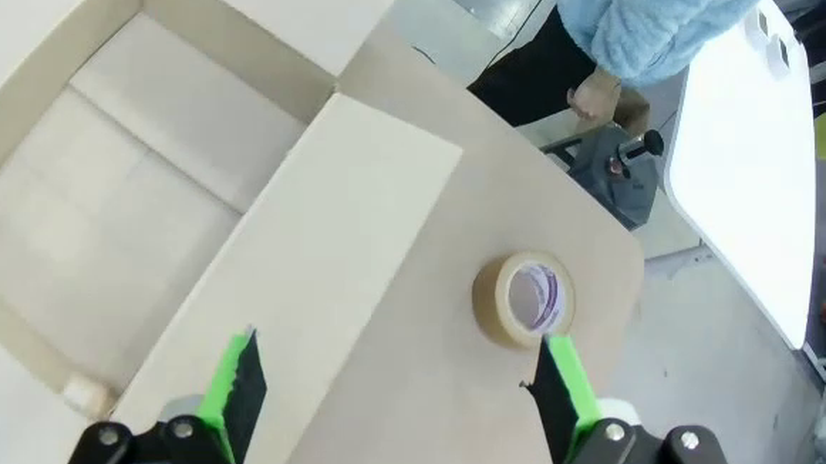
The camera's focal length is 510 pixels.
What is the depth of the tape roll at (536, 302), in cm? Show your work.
Physical size ≈ 10.2 cm
Edges: (520, 252), (527, 346)
Size in the image = sqrt((527 - 520)^2 + (346 - 252)^2) = 94 px
Depth = focal length * physical size / size in the image = 510 * 10.2 / 94 = 55.3 cm
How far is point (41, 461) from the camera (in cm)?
28.9
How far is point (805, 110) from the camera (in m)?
1.077
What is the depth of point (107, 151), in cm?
46.5
